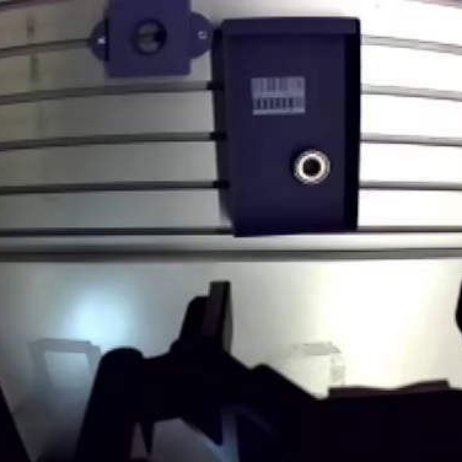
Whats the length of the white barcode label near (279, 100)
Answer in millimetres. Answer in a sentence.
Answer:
The true length of the white barcode label near (279, 100), not its pixel size, is 51 millimetres.
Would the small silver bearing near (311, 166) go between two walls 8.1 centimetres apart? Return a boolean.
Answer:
true
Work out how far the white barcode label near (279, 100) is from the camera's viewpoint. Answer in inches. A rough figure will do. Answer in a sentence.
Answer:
Along the camera's viewing axis, the white barcode label near (279, 100) is 17 inches out.
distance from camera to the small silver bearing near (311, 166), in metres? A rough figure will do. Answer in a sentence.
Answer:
In this image, the depth of the small silver bearing near (311, 166) is roughly 0.46 metres.
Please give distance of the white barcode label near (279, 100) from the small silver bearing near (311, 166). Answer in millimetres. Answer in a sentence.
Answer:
Between the white barcode label near (279, 100) and the small silver bearing near (311, 166), the distance is 73 millimetres.
